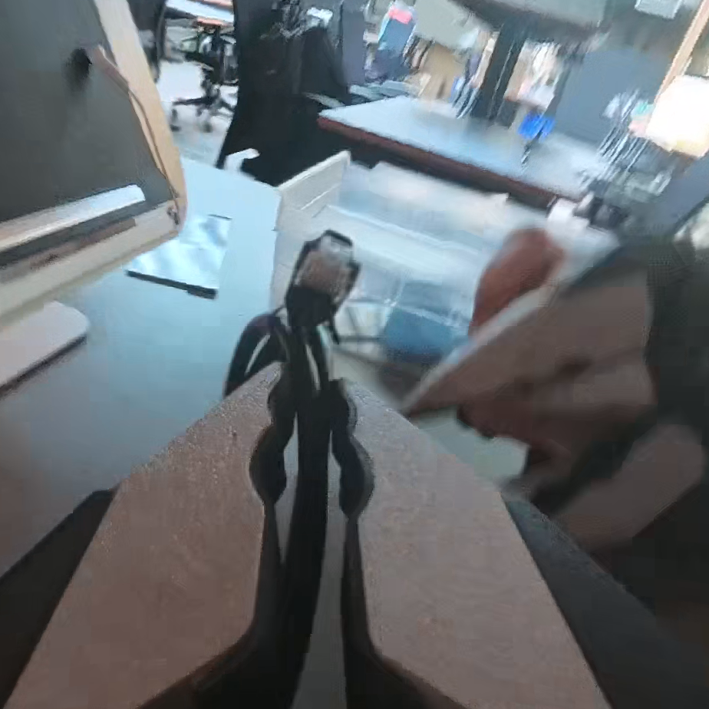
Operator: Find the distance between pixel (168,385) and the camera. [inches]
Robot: 15
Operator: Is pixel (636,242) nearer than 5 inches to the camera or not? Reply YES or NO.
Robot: NO
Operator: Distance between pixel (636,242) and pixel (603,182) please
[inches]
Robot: 100
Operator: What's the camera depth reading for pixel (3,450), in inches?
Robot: 11
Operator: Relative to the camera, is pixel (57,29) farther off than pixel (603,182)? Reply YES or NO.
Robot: NO
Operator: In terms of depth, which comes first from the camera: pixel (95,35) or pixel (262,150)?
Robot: pixel (95,35)
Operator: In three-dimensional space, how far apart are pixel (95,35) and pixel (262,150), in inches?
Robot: 74
